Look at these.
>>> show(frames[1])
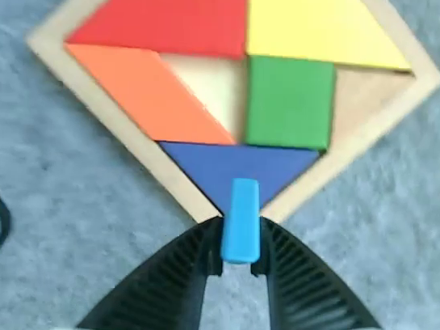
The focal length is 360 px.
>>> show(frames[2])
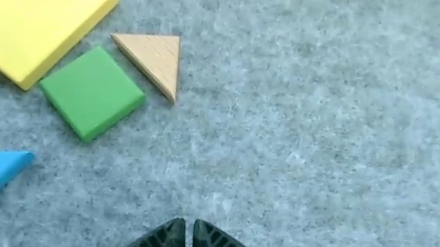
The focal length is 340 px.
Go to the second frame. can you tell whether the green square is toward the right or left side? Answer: Left.
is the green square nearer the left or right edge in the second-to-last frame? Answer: Right.
